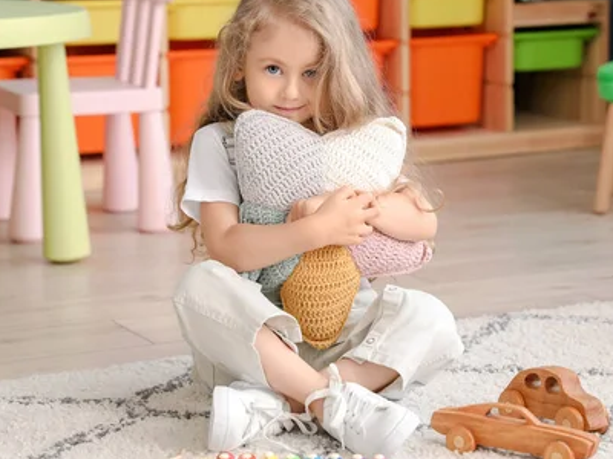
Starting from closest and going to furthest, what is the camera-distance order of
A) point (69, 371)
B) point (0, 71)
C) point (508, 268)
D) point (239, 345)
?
point (239, 345)
point (69, 371)
point (508, 268)
point (0, 71)

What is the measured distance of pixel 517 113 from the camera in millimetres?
4360

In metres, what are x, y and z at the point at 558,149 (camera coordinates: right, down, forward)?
(0.71, -0.23, 4.01)

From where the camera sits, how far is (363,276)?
1.82 metres

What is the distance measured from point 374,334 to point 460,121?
7.60 feet

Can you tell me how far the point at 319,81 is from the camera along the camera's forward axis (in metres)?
1.74

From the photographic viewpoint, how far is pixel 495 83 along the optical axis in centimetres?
399

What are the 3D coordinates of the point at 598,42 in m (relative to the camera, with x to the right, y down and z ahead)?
(0.84, -0.54, 4.09)

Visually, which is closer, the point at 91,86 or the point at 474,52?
the point at 91,86

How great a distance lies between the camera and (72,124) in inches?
104

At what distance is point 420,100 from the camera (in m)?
3.94

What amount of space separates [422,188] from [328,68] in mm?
199

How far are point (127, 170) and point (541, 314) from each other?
4.05 feet

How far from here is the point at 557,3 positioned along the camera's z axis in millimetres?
3997

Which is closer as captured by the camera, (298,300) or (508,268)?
(298,300)

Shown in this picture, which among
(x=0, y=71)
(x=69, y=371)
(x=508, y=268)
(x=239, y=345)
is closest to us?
(x=239, y=345)

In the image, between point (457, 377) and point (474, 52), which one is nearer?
point (457, 377)

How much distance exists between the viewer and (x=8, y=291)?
8.28 feet

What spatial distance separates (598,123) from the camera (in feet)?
13.5

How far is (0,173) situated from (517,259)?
1145 millimetres

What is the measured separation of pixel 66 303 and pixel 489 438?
1003 mm

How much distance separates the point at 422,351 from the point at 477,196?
5.42 ft

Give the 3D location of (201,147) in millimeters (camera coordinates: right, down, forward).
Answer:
(-133, -104, 1792)
